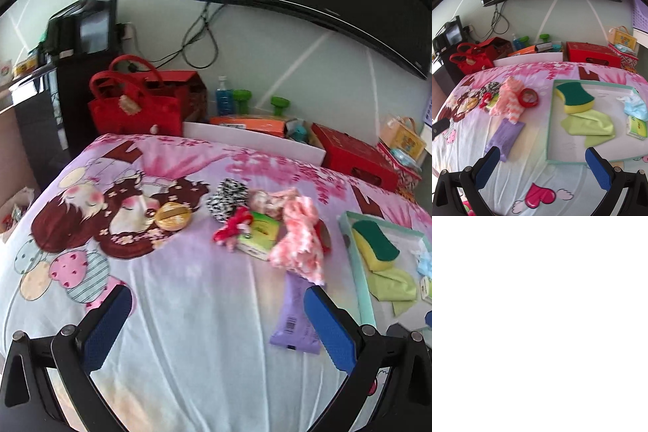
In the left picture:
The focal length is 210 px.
Comparing how far the red bag at column 134, row 102 and point column 102, row 235 are from the camera, the nearer is point column 102, row 235.
The distance between the lens and the red bow at column 234, row 226 is 26cm.
The depth of the green box at column 258, row 234 is 27cm.
The distance from the camera to the purple wipes pack at column 294, row 315 is 19cm.
The camera is separated from the black-white scrunchie at column 226, row 197 by 28cm.
From the camera's viewpoint, the closer of the round yellow compact at column 173, row 216 and the pink-white fluffy cloth at column 300, row 239 is the pink-white fluffy cloth.
Between the pink-white fluffy cloth at column 300, row 239 and the round yellow compact at column 173, row 216, the distance is 17cm.
The camera's distance to point column 369, row 281 comes out to 24cm.
